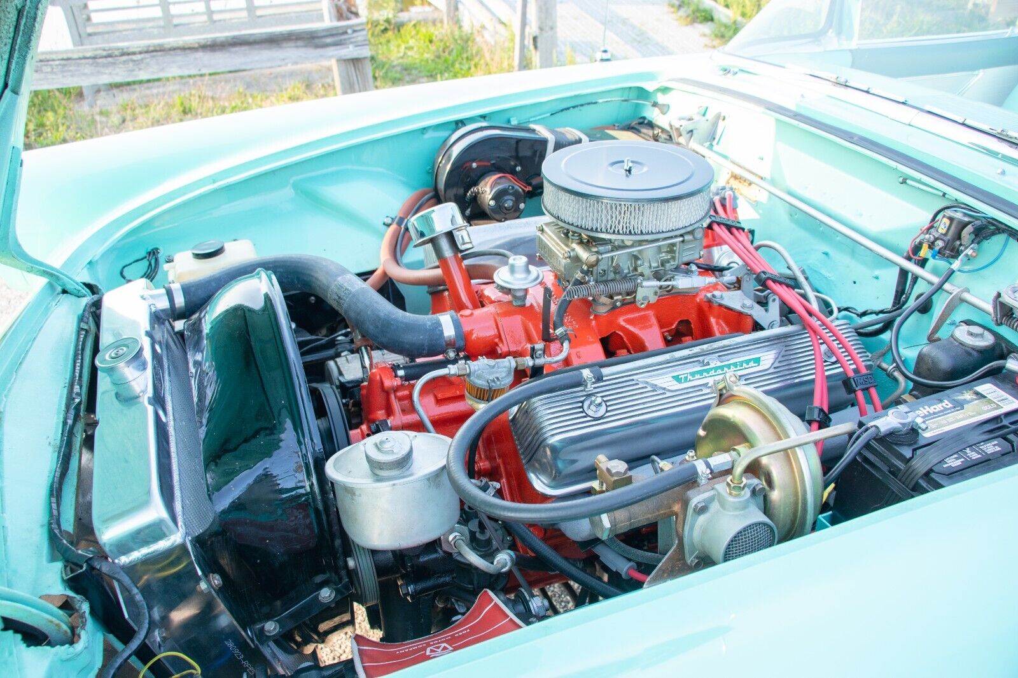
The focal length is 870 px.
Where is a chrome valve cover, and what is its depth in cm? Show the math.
Position in the image: (663, 401)
Opposite edges: (519, 450), (858, 340)
Size in the image = √((858 - 519)² + (450 - 340)²) = 356 px
Physical size ≈ 47.0 cm
Depth = focal length × physical size / size in the image = 870 × 47.0 / 356 = 114.9 cm
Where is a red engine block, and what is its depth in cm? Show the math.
Position in the image: (516, 340)
Opposite edges: (351, 432), (724, 288)
Size in the image = √((724 - 351)² + (432 - 288)²) = 400 px
Physical size ≈ 59.2 cm
Depth = focal length × physical size / size in the image = 870 × 59.2 / 400 = 128.8 cm
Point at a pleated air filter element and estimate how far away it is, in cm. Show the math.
Position in the image: (627, 189)
Opposite edges: (546, 186), (709, 191)
Size in the image = √((709 - 546)² + (191 - 186)²) = 163 px
Physical size ≈ 22.0 cm
Depth = focal length × physical size / size in the image = 870 × 22.0 / 163 = 117.4 cm
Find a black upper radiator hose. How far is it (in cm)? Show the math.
Position in the image: (335, 295)
Opposite edges: (168, 285), (461, 332)
Size in the image = √((461 - 168)² + (332 - 285)²) = 297 px
Physical size ≈ 42.4 cm
Depth = focal length × physical size / size in the image = 870 × 42.4 / 297 = 124.2 cm
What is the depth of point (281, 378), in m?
1.072
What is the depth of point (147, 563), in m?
0.856
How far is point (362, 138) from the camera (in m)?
1.703
